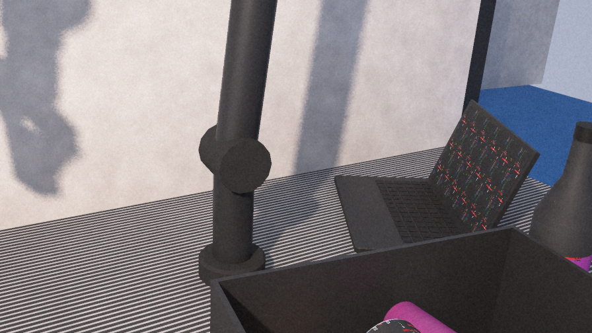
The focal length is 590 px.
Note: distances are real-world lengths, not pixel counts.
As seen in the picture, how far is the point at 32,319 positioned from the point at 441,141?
104.6cm

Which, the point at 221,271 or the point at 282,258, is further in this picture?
the point at 282,258

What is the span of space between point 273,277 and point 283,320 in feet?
0.188

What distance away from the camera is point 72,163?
99.9 centimetres

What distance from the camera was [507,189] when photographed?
3.131ft

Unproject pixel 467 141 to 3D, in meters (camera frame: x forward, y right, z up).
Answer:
(1.148, 0.335, 0.048)

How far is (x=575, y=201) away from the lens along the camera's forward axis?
0.679 m

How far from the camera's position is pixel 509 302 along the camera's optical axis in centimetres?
72.8

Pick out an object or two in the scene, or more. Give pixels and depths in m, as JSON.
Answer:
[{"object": "laptop", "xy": [448, 193], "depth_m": 1.147}]

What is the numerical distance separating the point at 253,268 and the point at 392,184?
463 mm

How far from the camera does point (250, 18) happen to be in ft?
2.396

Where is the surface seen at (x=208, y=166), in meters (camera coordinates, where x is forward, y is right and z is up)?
(0.814, -0.121, 0.000)

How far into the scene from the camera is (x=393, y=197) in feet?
3.792

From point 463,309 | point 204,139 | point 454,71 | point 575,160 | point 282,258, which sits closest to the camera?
point 575,160

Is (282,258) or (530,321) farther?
(282,258)

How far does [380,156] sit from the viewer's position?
54.64 inches

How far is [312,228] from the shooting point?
3.414 feet

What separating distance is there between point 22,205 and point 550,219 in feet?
2.646
